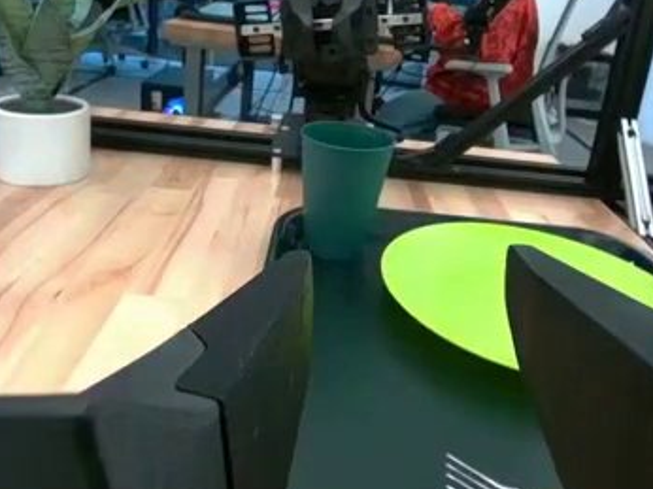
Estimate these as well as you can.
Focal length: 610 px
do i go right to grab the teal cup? nope
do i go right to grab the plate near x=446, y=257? yep
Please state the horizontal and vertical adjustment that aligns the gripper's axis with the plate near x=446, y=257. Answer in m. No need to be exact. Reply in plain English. The sideways and vertical offset from the gripper's axis to the plate near x=446, y=257 is 0.07 meters to the right and 0.20 meters down.
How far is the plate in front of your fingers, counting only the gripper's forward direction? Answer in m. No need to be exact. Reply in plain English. The forward offset of the plate from the gripper's fingertips along the gripper's pointing direction is 0.39 meters.
